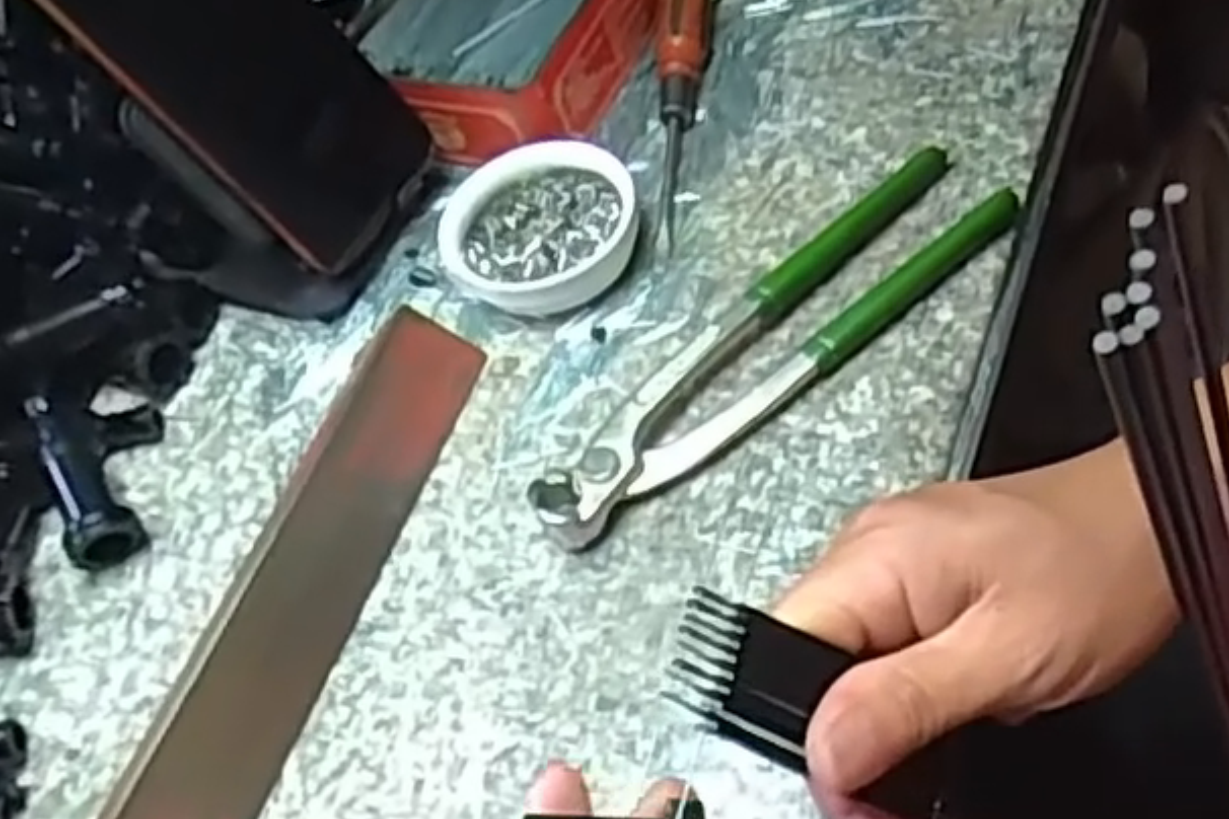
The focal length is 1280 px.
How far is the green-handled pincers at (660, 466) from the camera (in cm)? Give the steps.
Edges: (564, 550), (1007, 187)
Actual size ≈ 19.6 cm
Size in the image = sqrt((1007 - 564)^2 + (550 - 187)^2) = 573 px
Depth = focal length * actual size / size in the image = 1280 * 19.6 / 573 = 43.8 cm
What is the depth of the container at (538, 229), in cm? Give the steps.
Edges: (437, 228), (639, 228)
Actual size ≈ 7.6 cm
Size in the image = 639 - 437 = 202 px
Depth = focal length * actual size / size in the image = 1280 * 7.6 / 202 = 48.2 cm
